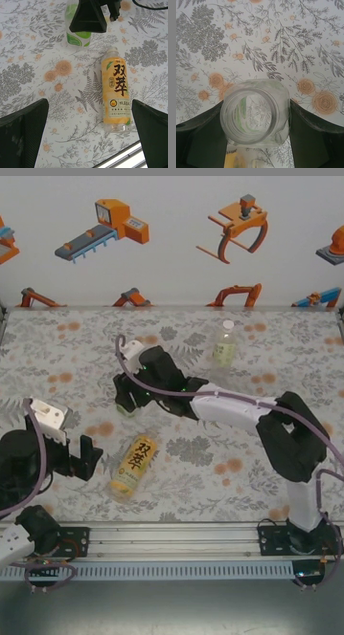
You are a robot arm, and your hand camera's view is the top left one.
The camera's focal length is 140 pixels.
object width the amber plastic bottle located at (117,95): 6 centimeters
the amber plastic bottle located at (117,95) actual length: 21 centimeters
